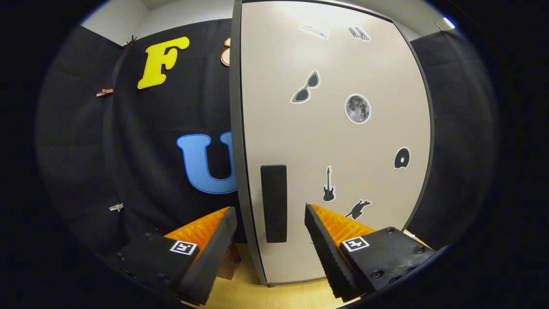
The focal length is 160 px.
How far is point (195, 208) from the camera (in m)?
0.687
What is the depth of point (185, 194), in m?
0.687
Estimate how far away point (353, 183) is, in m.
0.211
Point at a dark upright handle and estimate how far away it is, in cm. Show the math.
Pixel: (274, 202)
Edges: (263, 204), (287, 203)
Apparent span = sqrt((287 - 263)^2 + (204 - 203)^2) = 24 px
Real span: about 3.3 cm
Distance from the camera = focal length * real span / apparent span = 160 * 3.3 / 24 = 22.0 cm
